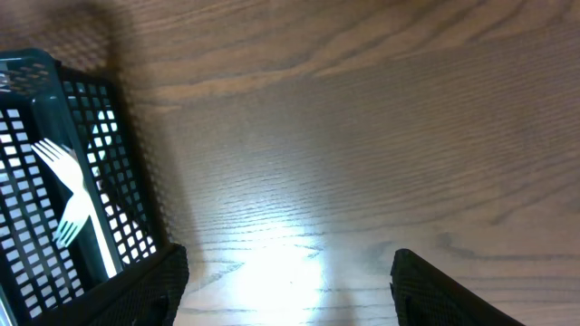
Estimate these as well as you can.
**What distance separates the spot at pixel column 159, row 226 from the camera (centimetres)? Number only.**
33.1

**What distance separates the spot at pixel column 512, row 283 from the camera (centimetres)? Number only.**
30.2

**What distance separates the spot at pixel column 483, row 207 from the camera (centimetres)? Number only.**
29.0

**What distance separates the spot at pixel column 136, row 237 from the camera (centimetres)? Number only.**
28.8

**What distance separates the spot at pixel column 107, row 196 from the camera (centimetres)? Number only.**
26.2

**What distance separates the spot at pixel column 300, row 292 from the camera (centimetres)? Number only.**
33.0

